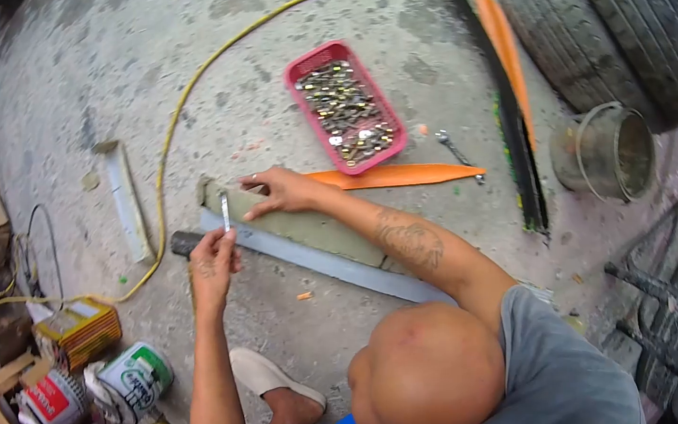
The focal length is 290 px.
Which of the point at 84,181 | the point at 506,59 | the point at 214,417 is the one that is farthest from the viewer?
the point at 84,181

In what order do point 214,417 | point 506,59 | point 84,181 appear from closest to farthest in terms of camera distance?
1. point 214,417
2. point 506,59
3. point 84,181

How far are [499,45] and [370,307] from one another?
619 mm

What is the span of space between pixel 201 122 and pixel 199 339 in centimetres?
41.8

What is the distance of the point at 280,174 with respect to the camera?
435mm

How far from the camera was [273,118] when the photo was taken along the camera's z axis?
525 mm

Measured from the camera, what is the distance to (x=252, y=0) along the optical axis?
1.614ft

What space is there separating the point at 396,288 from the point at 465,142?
0.307 meters

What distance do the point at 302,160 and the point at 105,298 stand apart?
705 millimetres

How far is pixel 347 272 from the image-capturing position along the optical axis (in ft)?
1.674

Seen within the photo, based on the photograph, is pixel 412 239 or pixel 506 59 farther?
pixel 506 59

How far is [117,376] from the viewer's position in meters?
0.453

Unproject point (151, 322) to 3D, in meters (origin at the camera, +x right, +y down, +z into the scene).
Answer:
(-0.496, 0.290, 0.612)

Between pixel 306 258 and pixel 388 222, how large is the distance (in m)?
0.198

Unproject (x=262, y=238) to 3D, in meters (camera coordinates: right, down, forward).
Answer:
(-0.141, 0.049, 0.519)

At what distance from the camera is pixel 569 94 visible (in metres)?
0.430

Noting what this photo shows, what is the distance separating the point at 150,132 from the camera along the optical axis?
54.2 cm

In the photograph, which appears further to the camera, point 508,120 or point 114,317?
point 114,317

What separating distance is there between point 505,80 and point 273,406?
0.809 m

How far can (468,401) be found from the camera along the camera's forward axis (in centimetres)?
14.6

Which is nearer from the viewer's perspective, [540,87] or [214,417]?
[214,417]

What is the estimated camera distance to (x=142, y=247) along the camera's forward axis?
0.545 metres

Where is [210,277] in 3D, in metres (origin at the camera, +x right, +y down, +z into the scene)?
(-0.189, 0.095, 0.390)
